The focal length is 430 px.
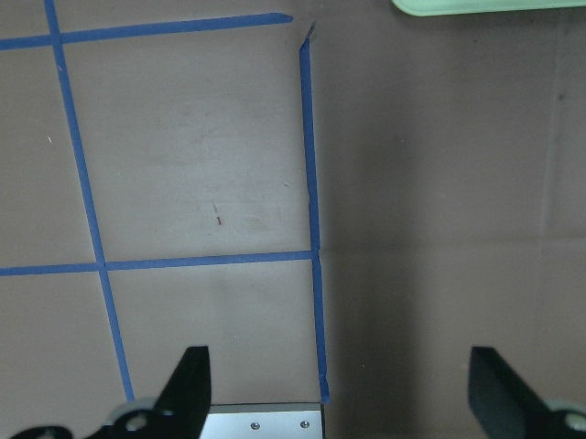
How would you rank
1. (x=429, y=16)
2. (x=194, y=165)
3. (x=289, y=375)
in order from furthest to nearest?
1. (x=289, y=375)
2. (x=194, y=165)
3. (x=429, y=16)

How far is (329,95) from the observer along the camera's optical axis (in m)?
0.42

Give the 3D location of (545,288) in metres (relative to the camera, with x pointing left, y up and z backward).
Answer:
(-0.270, -0.077, -0.472)

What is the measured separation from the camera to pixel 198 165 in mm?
446

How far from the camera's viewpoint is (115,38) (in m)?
0.41

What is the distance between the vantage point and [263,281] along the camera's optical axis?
480 millimetres

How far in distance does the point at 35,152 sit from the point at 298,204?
0.926 ft

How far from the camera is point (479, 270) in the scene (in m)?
0.47

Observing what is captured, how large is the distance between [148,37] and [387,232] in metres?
0.31

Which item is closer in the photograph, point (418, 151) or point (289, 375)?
point (418, 151)

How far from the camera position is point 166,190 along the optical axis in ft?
1.49

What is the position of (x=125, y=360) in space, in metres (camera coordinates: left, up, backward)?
(0.211, -0.171, -0.516)

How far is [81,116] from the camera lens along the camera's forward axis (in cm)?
43.6

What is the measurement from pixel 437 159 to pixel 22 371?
551 millimetres

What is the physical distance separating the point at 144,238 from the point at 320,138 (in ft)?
0.72

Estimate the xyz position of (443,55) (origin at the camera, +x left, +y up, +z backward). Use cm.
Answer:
(-13.7, 15.7, -40.9)

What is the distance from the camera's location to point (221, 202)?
0.46 m

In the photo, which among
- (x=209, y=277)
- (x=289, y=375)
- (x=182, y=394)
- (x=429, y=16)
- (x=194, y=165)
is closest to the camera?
(x=182, y=394)

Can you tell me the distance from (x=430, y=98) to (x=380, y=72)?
5.6cm

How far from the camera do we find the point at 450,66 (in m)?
0.41

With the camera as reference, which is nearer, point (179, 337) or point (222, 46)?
point (222, 46)

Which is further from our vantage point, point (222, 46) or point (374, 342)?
point (374, 342)

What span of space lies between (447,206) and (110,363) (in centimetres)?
43.4
